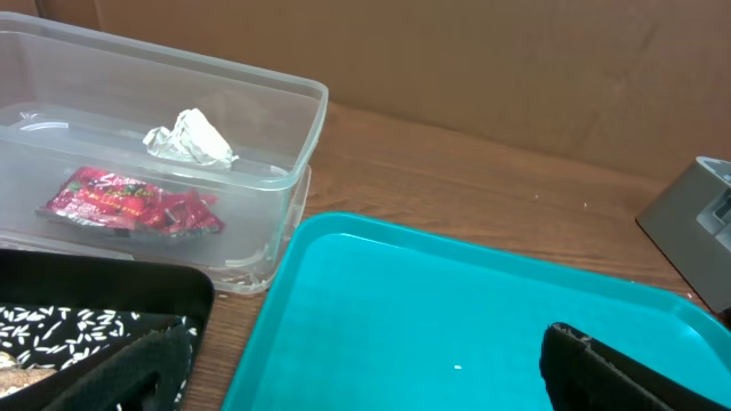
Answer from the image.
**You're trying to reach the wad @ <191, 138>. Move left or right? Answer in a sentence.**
It's left for the wad @ <191, 138>.

